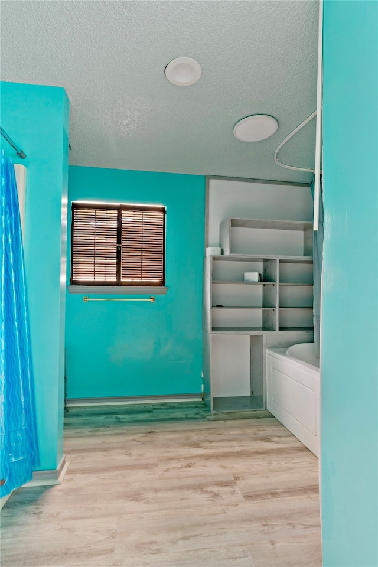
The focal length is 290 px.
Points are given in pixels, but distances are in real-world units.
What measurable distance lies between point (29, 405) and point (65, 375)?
4.52 ft

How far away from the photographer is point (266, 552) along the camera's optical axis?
4.40 feet

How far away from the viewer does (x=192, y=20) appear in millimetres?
1458

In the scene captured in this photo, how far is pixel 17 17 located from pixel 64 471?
2.60 meters

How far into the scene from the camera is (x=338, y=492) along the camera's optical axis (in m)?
1.03

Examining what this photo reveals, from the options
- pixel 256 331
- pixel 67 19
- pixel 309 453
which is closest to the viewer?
pixel 67 19

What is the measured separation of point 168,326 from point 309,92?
8.07 ft

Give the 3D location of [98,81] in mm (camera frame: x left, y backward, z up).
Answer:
(583, -1890, 1297)

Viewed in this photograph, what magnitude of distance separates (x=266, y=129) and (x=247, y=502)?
2.61 meters

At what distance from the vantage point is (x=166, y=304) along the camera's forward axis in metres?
3.32

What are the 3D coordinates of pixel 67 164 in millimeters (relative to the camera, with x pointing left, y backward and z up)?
(880, -2119, 858)

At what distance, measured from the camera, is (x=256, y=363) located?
333cm

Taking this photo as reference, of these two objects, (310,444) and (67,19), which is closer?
(67,19)

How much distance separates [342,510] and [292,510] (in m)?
0.76

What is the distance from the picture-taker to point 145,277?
10.9ft

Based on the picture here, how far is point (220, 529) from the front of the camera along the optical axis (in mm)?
1471

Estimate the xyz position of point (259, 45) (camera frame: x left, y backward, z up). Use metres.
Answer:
(-0.39, -1.60, 1.30)

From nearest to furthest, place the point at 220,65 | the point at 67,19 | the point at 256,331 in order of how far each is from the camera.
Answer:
the point at 67,19 < the point at 220,65 < the point at 256,331

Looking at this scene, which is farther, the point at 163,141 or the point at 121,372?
the point at 121,372

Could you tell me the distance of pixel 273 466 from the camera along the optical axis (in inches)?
80.2

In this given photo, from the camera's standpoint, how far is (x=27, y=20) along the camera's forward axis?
1.46 m

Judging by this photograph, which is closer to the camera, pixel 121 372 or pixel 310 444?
pixel 310 444

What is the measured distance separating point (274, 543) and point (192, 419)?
147 centimetres
